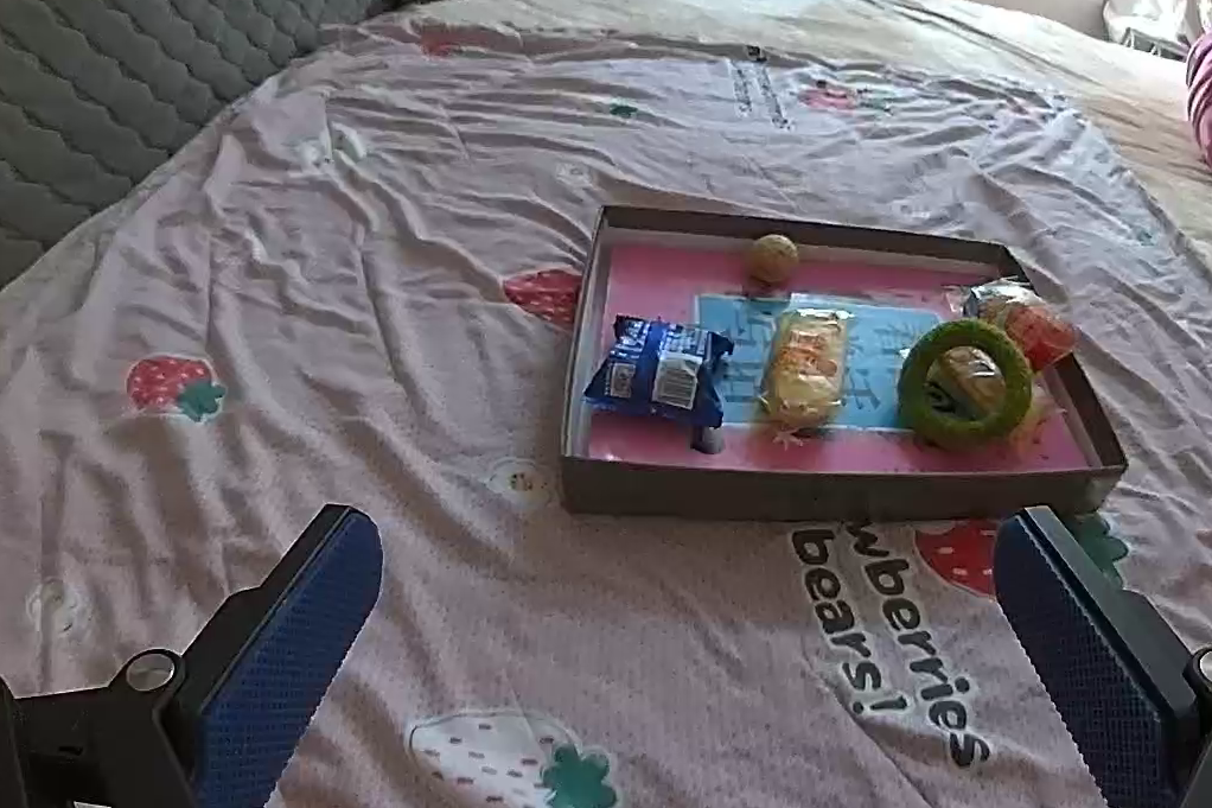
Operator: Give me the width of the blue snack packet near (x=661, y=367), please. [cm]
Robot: 6.0 cm
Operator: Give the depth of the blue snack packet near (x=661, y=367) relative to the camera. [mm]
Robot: 385 mm
